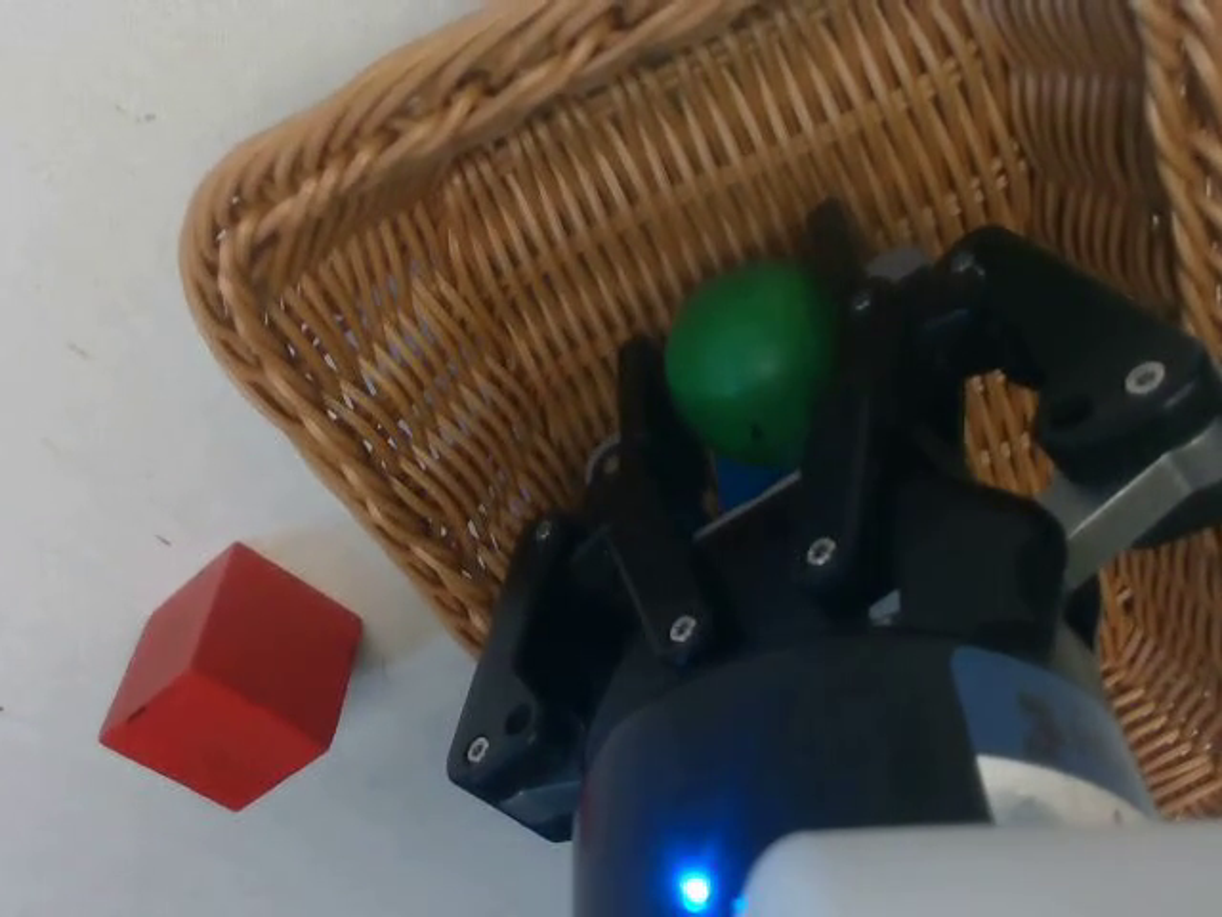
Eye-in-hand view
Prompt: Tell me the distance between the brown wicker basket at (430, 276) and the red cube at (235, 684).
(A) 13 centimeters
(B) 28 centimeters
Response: A

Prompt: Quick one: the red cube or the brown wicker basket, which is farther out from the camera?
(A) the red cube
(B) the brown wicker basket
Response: A

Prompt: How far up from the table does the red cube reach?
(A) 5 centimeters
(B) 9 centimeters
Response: A

